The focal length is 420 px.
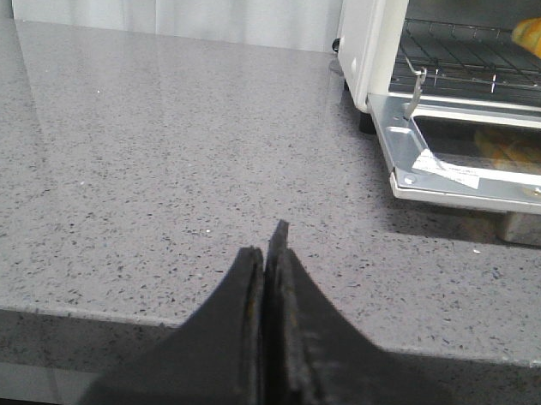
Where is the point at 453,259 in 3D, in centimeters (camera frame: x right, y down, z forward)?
(10.4, 3.2, 24.4)

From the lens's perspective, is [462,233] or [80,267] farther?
[462,233]

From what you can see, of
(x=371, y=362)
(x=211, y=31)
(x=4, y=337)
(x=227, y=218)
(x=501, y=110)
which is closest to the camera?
(x=371, y=362)

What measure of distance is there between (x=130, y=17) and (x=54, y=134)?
46.5 centimetres

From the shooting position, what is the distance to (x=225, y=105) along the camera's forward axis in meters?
0.44

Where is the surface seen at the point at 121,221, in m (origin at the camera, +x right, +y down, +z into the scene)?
(-0.088, 0.011, 0.249)

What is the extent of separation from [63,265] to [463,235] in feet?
0.76

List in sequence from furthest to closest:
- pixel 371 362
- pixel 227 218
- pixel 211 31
pixel 211 31 → pixel 227 218 → pixel 371 362

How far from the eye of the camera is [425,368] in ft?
0.62

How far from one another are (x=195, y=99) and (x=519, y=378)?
0.38 m

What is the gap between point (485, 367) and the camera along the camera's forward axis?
186 mm

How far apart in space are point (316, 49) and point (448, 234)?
54.8 cm

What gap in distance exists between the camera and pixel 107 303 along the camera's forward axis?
0.20 meters

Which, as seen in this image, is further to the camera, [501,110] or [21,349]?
[501,110]

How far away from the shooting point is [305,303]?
0.09m

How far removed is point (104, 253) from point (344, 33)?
1.383 ft

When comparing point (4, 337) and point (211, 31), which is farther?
point (211, 31)

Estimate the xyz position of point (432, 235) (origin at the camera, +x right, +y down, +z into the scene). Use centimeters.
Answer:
(10.0, 2.0, 26.1)

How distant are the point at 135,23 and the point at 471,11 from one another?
1.769 feet

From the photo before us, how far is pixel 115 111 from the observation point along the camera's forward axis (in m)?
0.40

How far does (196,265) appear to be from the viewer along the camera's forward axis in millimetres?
221

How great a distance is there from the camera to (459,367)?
0.19 m

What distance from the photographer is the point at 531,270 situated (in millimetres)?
241
